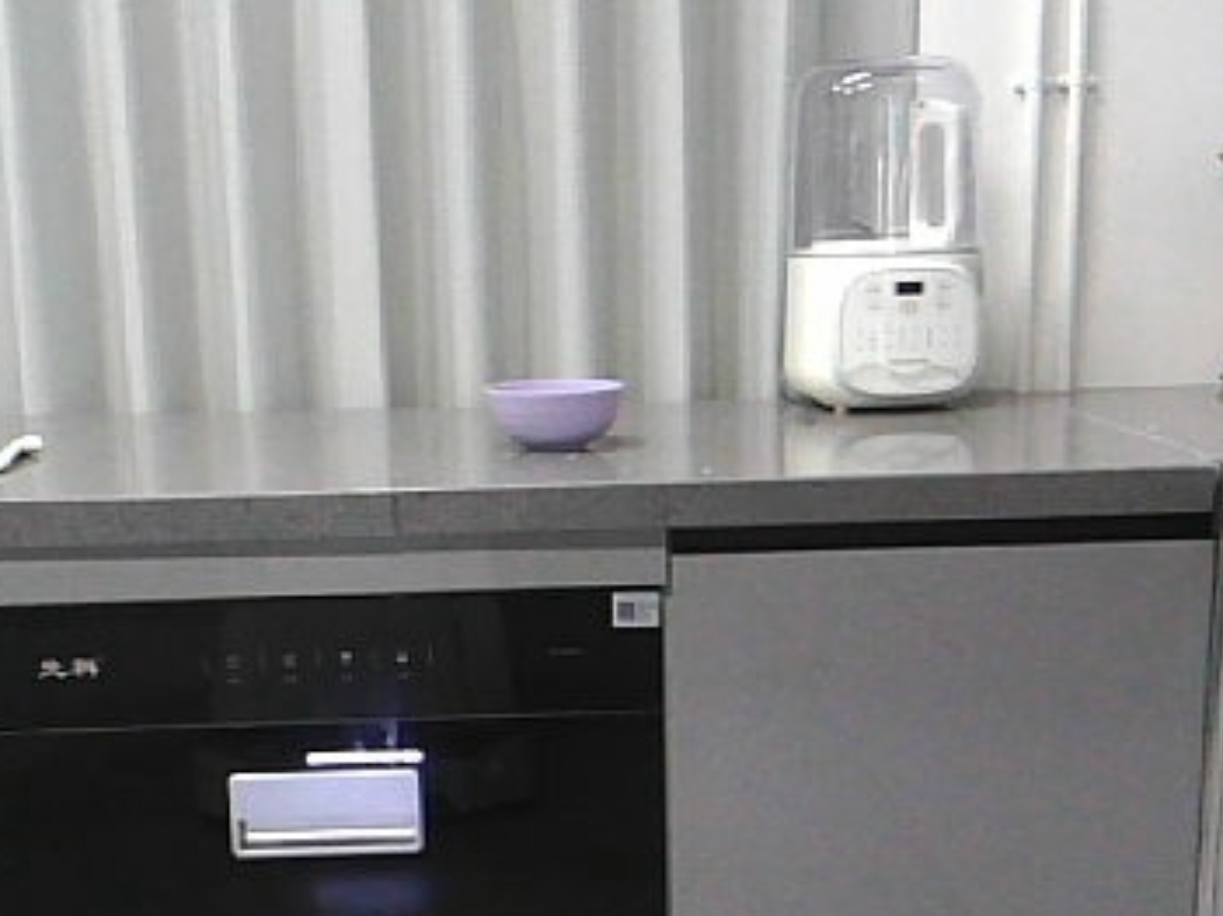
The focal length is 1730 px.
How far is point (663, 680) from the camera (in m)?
1.438
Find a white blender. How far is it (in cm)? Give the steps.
Location: (886, 269)
Edges: (792, 233), (973, 233)
Apparent size = 973 − 792 = 181 px
Actual size ≈ 19.8 cm
Distance = focal length × actual size ÷ apparent size = 1730 × 19.8 ÷ 181 = 189.2 cm
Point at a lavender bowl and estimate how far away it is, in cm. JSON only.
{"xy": [545, 409], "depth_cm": 156.6}
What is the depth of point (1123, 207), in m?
1.883
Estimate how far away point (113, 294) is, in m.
2.005
